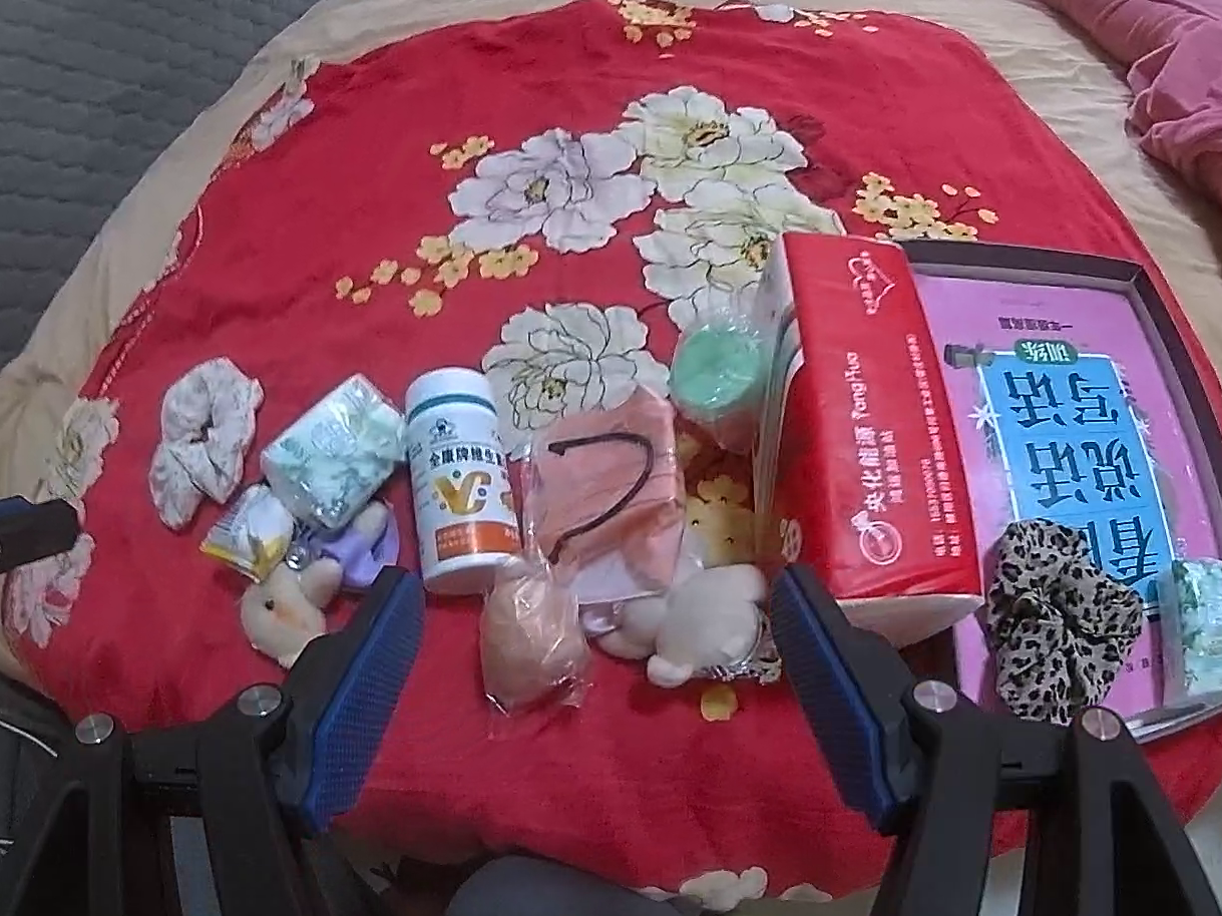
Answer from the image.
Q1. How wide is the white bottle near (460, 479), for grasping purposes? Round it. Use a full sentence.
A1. Side to side, the width of the white bottle near (460, 479) is about 2 inches.

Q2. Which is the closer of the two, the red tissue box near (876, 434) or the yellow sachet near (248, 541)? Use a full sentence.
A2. For the red tissue box near (876, 434) versus the yellow sachet near (248, 541), closer to the camera is the red tissue box.

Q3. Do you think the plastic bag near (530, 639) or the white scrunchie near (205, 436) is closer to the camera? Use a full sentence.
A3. Of the plastic bag near (530, 639) and the white scrunchie near (205, 436), nearest the camera position is the plastic bag.

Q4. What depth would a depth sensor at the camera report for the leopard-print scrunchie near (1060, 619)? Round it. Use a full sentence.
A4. From where the picture was taken, the leopard-print scrunchie near (1060, 619) is about 8 inches away.

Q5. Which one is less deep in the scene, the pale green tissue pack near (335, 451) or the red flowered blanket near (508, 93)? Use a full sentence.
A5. Depth-wise, of the pale green tissue pack near (335, 451) and the red flowered blanket near (508, 93), the nearer is the pale green tissue pack.

